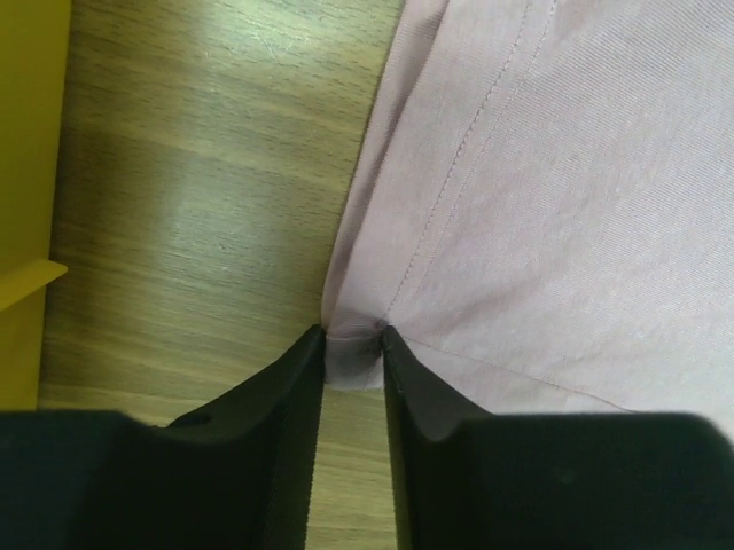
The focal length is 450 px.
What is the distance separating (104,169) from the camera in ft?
0.417

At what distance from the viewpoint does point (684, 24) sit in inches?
4.86

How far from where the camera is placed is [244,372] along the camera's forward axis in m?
0.156

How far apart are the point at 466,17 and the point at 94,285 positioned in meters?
0.135

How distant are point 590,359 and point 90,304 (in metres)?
0.173

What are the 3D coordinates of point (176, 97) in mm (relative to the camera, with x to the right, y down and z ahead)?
(-53, -50, 122)

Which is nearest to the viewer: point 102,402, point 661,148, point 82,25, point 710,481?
point 710,481

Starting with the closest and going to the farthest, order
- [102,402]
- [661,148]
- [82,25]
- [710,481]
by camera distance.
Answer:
[710,481] → [82,25] → [661,148] → [102,402]

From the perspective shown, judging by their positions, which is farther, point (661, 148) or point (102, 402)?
point (102, 402)

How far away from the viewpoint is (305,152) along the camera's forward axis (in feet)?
0.426

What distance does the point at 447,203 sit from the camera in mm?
137

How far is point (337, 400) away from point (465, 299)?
0.059 meters

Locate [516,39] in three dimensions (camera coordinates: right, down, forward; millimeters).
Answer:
(40, -66, 121)

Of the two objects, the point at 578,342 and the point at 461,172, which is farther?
the point at 578,342

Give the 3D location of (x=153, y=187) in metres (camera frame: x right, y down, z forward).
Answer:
(-0.063, -0.027, 0.130)

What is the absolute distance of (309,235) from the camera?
139 millimetres

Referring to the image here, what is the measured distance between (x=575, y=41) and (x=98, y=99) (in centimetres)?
13.2

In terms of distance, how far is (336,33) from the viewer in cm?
11.9

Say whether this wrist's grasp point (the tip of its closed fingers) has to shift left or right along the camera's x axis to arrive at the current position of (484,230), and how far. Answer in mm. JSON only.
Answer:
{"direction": "right", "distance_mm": 42}

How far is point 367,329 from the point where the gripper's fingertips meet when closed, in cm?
0.6

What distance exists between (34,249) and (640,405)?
212 mm

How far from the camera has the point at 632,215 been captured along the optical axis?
0.144 metres

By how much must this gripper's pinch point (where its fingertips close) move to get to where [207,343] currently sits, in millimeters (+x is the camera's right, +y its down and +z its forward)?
(-48, 2, 2)

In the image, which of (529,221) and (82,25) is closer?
(82,25)

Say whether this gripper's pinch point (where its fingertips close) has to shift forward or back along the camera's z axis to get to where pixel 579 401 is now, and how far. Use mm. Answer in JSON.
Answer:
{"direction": "forward", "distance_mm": 21}

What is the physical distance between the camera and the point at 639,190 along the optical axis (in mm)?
141

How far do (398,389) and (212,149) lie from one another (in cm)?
8.6
